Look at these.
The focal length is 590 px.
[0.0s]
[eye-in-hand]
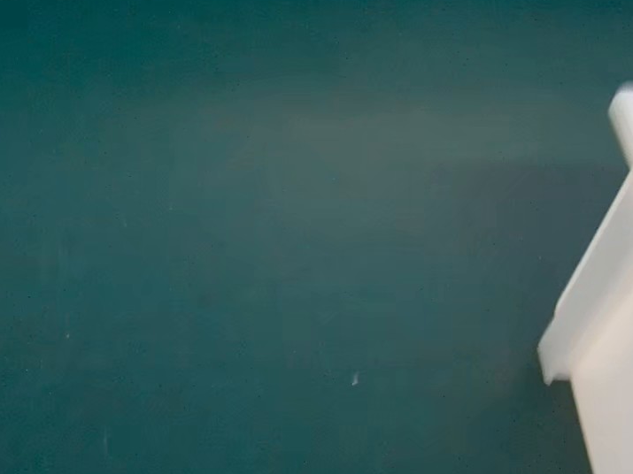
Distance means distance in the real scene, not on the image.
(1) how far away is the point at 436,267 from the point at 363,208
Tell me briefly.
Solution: Approximately 4cm.
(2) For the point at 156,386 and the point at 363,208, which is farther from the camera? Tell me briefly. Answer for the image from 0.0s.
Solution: The point at 363,208.
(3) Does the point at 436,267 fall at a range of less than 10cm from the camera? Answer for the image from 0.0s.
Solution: No.
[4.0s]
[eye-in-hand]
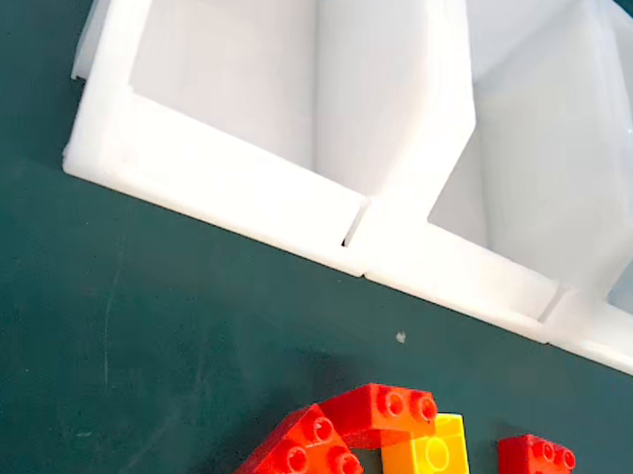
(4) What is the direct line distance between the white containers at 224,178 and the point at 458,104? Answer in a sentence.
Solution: I get 9cm.
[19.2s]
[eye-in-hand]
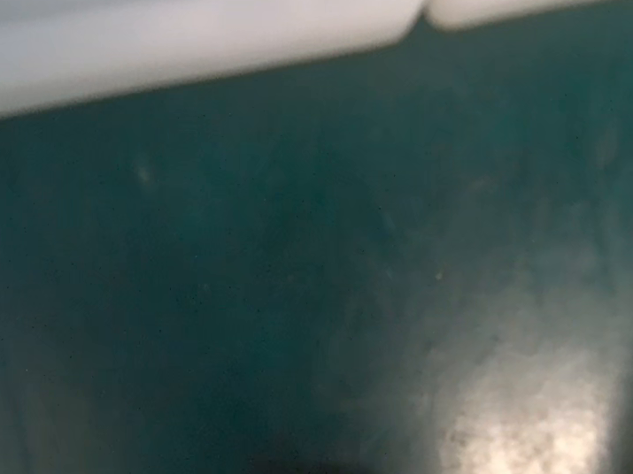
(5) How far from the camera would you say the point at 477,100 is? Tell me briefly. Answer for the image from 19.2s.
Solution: Close to 8cm.
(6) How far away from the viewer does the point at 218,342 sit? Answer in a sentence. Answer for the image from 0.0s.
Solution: The point at 218,342 sits about 20cm away.
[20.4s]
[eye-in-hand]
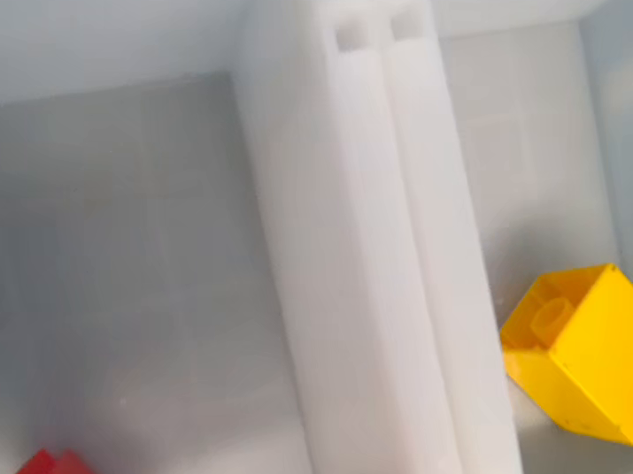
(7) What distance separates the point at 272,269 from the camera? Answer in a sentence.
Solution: I'd say 18cm.
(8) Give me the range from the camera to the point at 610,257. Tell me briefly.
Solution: About 21cm.
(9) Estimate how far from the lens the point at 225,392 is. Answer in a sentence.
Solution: It's 17cm away.
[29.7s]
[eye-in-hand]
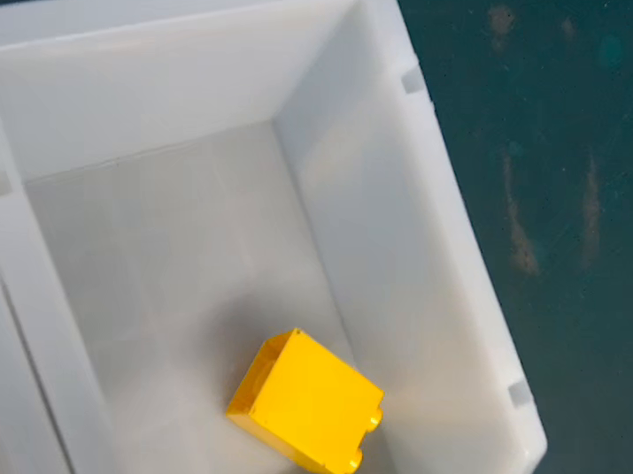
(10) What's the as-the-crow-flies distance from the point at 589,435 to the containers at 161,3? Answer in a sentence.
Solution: The distance is about 24cm.
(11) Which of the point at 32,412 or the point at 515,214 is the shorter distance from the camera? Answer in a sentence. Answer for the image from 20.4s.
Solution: The point at 32,412 is closer.
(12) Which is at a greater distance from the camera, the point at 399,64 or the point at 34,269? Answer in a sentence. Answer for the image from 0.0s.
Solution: The more distant is the point at 399,64.
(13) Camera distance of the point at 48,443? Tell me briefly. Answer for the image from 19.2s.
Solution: 8cm, roughly.
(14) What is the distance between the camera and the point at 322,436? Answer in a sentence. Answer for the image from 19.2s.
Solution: The point at 322,436 sits about 9cm away.
